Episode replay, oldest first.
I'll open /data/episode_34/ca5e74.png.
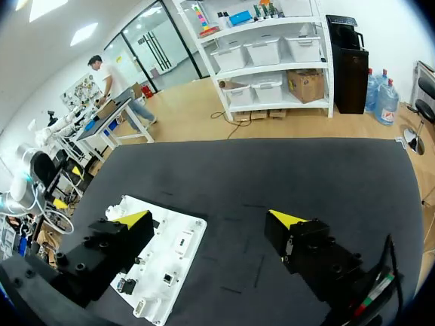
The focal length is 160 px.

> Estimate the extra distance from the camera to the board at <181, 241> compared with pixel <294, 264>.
Depth difference is 19.0 cm.
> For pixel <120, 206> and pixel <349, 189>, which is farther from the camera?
Farther: pixel <120, 206>
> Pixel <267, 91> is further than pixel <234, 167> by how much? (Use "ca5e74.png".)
Close to 95.6 cm.
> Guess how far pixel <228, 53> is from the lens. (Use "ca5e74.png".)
About 112.3 cm from the camera.
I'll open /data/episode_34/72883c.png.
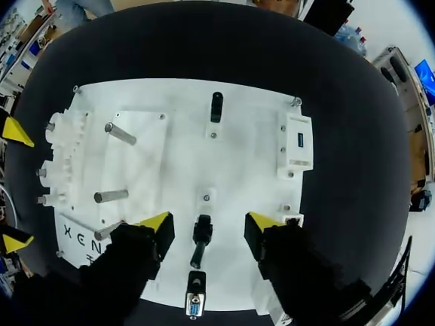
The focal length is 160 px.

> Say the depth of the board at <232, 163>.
13.5 cm, roughly.
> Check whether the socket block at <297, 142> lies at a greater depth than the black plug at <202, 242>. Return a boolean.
true
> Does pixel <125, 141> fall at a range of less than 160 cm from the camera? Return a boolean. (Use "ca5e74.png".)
false
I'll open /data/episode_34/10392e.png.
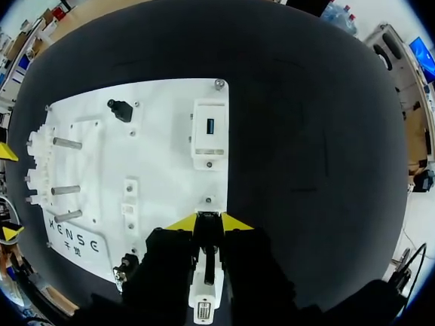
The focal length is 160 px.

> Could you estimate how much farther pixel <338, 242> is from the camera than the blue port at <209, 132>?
Roughly 2.5 cm farther from the camera.
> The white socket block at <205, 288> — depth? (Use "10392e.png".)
Looks like 13.0 cm.
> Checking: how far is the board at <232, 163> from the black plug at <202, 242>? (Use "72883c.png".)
Roughly 6.8 cm.
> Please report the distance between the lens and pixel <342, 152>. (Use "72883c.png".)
It's about 15.0 cm away.
